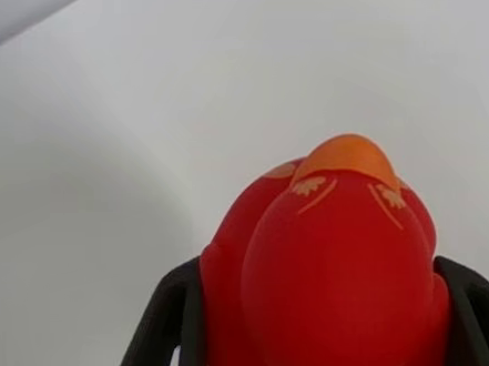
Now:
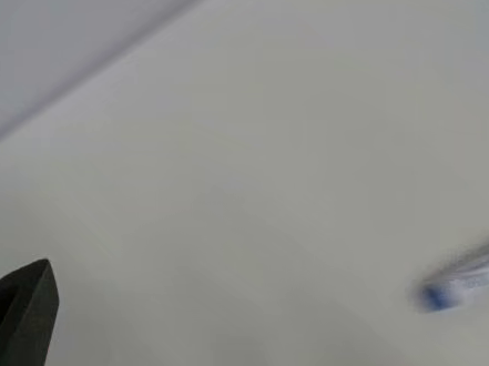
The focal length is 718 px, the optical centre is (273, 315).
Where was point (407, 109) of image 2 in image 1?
out of view
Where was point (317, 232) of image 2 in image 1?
out of view
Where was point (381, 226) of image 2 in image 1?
out of view
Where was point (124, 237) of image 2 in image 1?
[260, 133]
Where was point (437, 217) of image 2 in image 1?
out of view
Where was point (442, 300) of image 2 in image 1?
out of view
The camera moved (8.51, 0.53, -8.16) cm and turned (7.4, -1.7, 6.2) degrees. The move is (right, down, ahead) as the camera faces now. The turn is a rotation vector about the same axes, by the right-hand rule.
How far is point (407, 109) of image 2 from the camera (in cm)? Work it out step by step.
Match in image 1: out of view, so can't triangulate
Estimated depth ≈ 43.0 cm
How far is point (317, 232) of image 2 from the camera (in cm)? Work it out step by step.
Match in image 1: out of view, so can't triangulate
Estimated depth ≈ 40.6 cm
